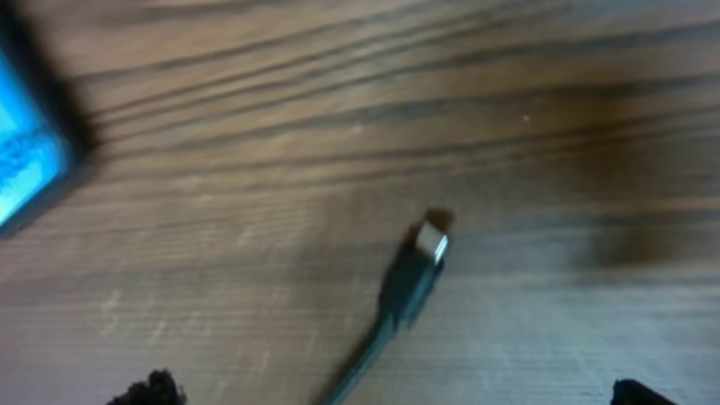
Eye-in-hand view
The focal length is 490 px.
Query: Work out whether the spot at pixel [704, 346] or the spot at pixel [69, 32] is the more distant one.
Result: spot at pixel [69, 32]
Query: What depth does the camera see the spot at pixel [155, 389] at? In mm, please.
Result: 86
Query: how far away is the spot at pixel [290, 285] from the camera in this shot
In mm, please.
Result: 150
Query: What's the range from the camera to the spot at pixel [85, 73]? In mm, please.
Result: 154
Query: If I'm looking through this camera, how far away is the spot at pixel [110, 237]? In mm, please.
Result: 170
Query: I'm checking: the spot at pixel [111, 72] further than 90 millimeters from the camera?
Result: Yes
